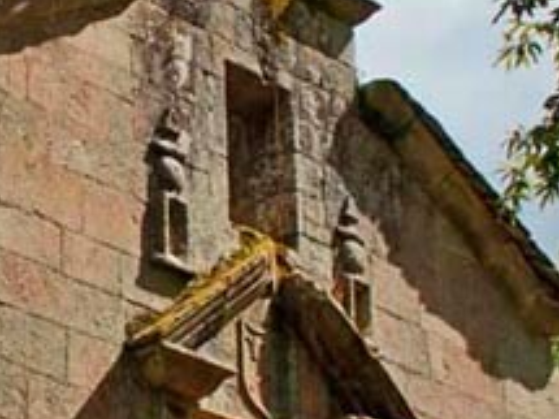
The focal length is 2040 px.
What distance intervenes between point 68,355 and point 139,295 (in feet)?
2.74

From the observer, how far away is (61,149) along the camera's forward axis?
1235 centimetres

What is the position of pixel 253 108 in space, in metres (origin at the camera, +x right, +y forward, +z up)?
(-0.18, 14.25, 0.71)

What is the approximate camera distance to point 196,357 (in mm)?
12256

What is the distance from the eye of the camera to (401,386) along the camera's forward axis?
1404cm

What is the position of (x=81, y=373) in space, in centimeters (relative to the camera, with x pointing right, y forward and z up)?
(-115, 1190, -96)

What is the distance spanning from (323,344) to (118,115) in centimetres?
201

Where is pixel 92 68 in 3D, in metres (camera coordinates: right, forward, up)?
(-1.17, 12.75, 0.88)

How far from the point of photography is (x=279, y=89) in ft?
46.5

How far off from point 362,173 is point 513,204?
3.91ft

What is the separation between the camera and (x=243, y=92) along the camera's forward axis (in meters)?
14.1

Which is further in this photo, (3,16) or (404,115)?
(404,115)

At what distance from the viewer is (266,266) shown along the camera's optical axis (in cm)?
1314

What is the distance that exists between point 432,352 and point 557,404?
1431mm

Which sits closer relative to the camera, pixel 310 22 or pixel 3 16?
pixel 3 16

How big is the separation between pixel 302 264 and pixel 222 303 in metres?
1.07

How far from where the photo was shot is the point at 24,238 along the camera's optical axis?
11.9 metres

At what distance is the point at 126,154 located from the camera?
12.8 m

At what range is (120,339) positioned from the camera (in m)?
12.2

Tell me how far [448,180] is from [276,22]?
1.81m
